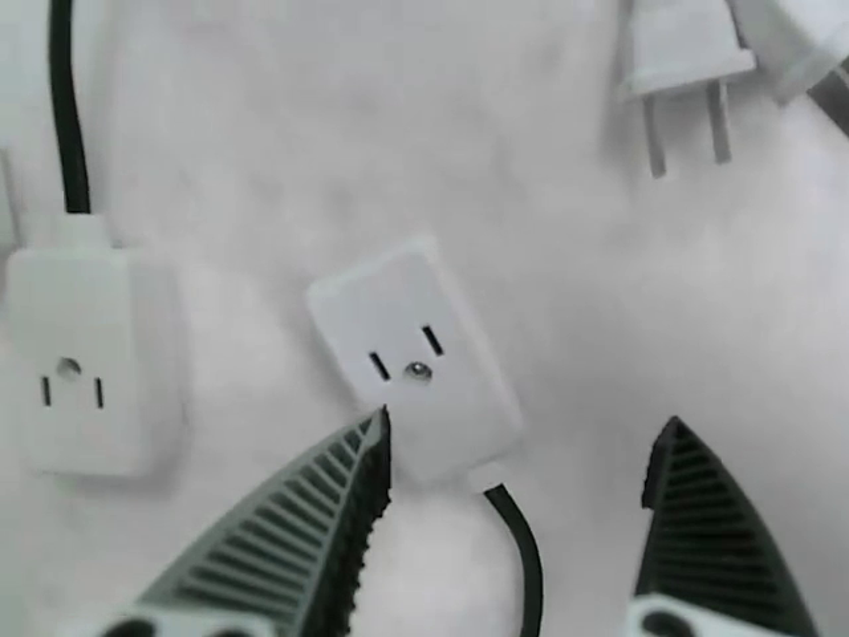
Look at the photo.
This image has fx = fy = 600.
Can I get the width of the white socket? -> about 3.0 cm
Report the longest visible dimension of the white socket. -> about 5.0 cm
